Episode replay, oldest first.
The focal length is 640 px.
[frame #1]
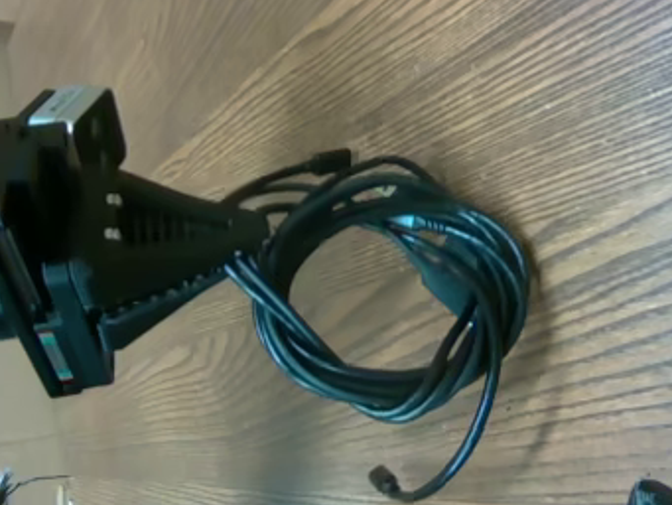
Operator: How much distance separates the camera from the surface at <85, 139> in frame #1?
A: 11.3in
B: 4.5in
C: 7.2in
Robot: A
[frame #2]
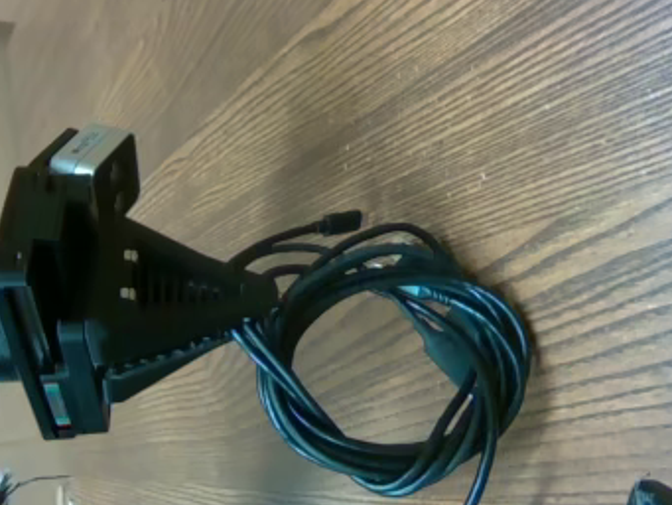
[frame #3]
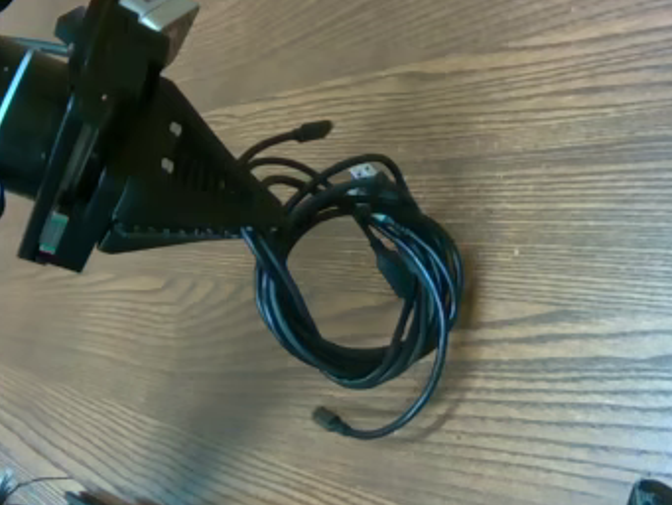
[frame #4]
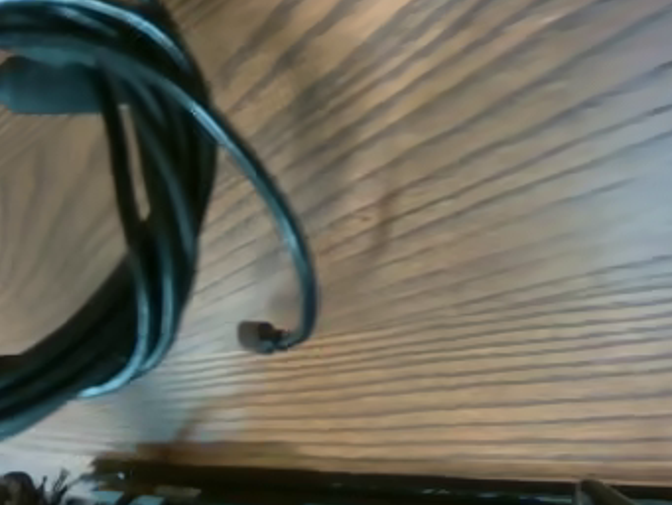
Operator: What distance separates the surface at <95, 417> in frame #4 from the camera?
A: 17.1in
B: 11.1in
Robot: A
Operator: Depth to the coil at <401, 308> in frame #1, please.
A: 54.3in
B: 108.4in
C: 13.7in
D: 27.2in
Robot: C
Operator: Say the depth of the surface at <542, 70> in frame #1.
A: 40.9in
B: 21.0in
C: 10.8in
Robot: C
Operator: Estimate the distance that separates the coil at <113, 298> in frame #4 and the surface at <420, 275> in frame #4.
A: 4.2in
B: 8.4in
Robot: A
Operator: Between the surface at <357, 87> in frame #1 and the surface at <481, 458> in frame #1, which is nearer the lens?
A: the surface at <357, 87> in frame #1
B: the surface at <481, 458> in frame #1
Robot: B
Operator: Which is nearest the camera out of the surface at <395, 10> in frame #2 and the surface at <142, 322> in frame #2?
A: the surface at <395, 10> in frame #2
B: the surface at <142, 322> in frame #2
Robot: B
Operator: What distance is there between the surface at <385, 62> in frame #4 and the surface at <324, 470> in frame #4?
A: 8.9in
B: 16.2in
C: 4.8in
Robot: A
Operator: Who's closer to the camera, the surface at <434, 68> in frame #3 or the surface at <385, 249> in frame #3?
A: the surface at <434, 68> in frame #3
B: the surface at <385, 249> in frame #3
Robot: B
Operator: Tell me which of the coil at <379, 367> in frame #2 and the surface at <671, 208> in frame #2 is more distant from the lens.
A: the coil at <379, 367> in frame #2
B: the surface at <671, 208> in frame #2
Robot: A
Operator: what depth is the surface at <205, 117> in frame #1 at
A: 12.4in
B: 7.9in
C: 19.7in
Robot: C
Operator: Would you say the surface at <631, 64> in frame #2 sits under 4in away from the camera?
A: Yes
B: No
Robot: B
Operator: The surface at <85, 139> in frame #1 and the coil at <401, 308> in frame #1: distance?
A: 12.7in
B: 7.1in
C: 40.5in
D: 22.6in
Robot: B
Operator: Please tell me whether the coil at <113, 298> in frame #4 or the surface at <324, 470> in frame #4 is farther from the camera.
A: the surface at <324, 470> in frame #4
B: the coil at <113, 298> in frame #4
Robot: A
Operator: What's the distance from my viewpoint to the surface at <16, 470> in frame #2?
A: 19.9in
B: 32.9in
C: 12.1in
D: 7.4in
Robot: B
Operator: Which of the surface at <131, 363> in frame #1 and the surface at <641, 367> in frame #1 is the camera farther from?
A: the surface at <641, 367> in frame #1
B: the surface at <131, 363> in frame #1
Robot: B
